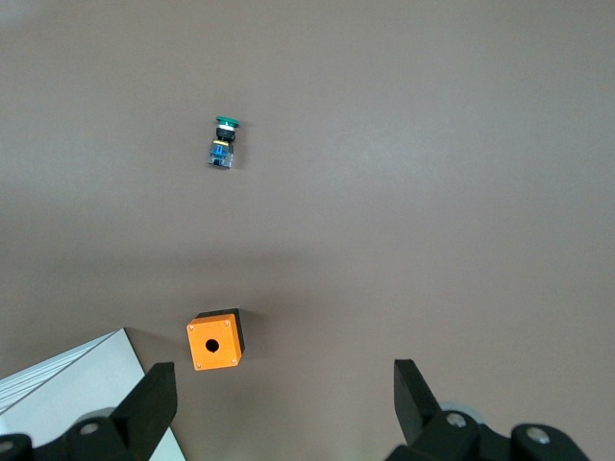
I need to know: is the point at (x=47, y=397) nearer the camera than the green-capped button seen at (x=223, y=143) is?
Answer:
yes
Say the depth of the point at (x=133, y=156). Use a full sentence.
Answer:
The point at (x=133, y=156) appears at a camera distance of 63 centimetres.
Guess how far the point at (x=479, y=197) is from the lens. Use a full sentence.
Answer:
Along the camera's viewing axis, the point at (x=479, y=197) is 62 centimetres out.
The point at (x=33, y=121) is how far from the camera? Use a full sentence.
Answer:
From the lens, the point at (x=33, y=121) is about 63 centimetres away.
